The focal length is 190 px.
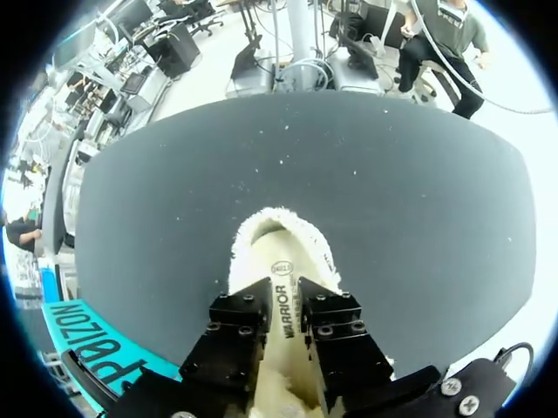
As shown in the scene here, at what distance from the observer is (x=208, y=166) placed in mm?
187

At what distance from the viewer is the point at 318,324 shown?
0.072 m

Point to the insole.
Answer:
(281,269)

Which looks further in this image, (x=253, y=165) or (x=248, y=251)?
(x=253, y=165)

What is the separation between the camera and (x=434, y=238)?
5.70 inches

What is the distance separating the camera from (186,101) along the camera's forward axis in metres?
1.164

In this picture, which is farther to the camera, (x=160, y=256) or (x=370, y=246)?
(x=160, y=256)

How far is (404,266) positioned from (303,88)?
3.399 feet

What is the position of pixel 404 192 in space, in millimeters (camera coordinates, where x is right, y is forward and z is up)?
(120, 157, 22)

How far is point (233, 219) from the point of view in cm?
17.3

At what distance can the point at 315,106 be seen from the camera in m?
0.183

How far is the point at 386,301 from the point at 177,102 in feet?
5.920

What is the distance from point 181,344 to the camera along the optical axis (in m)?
0.160

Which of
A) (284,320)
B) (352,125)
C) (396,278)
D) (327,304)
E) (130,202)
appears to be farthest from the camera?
(130,202)

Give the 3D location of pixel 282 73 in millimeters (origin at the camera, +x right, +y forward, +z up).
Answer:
(-12, 683, 663)

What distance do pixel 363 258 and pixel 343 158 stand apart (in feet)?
0.319

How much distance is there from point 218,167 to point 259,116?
7.6 centimetres

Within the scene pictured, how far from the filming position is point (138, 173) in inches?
8.09
